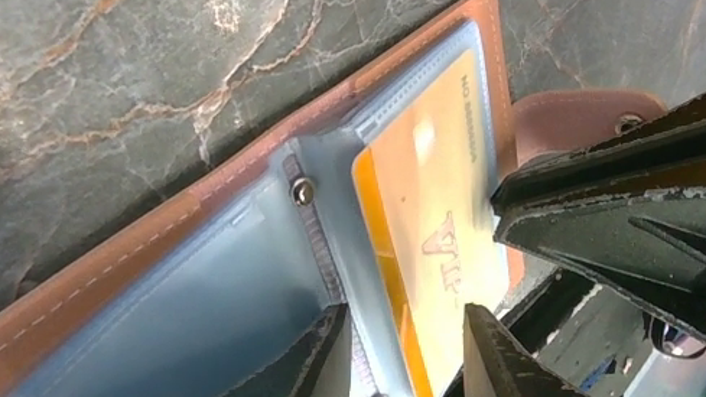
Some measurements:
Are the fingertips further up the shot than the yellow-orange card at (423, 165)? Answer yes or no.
No.

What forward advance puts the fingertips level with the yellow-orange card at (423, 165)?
Roughly 2.7cm.

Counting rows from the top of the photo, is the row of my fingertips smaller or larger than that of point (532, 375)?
Smaller.

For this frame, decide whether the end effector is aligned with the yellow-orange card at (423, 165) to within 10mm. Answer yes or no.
no

